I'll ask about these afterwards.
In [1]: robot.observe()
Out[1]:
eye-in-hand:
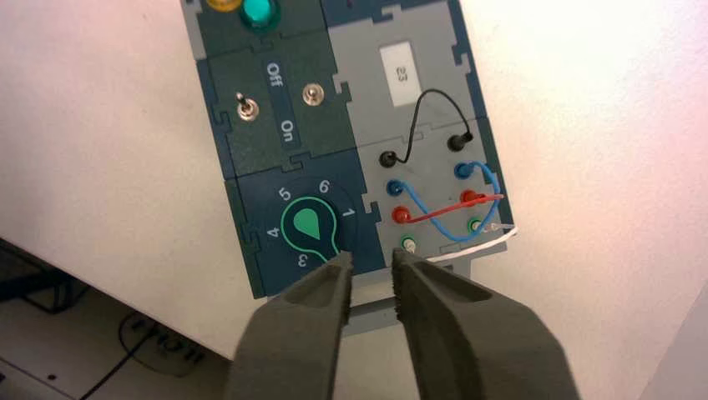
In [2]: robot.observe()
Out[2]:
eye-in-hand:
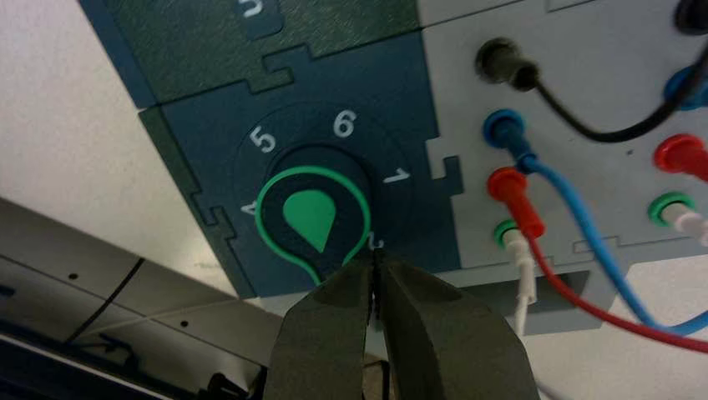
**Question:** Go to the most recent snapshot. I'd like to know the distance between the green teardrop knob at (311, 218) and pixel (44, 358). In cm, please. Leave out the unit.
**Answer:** 37.6

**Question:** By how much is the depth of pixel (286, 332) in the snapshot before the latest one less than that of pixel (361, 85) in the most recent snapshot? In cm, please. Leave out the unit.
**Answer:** 4.8

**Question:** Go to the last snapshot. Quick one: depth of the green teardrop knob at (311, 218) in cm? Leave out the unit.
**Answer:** 12.5

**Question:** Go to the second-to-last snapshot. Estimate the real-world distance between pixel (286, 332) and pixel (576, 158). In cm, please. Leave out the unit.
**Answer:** 39.9

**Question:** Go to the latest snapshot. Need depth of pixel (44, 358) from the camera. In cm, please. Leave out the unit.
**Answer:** 33.4

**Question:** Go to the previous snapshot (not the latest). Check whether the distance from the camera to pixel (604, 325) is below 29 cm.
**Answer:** No.

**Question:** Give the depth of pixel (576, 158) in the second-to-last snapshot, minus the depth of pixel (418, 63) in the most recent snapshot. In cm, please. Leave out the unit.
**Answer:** 25.8

